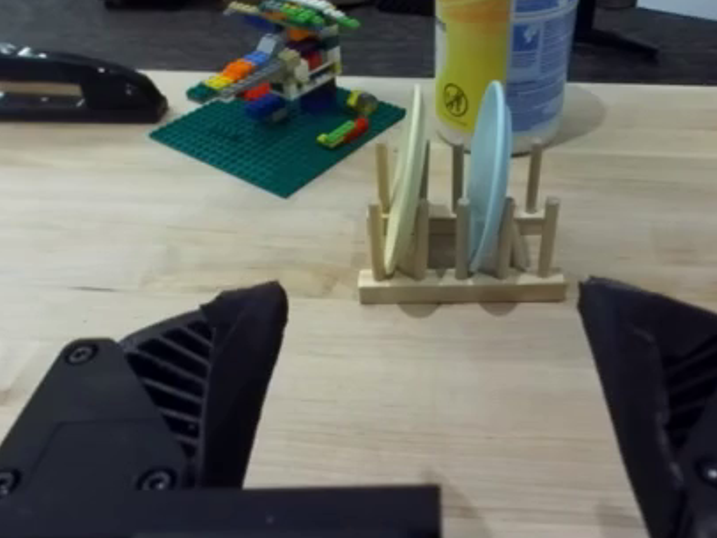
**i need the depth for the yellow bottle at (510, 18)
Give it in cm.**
44 centimetres.

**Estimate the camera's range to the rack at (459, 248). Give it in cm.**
39 centimetres.

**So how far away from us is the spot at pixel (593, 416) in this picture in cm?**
33 centimetres.

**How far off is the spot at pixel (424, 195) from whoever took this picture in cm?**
38 centimetres.

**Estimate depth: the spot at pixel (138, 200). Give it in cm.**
51 centimetres.

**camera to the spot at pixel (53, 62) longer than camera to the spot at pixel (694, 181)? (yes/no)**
Yes.

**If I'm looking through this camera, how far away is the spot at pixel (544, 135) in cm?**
51 centimetres.

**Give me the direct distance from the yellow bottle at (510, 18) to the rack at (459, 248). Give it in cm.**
18 centimetres.

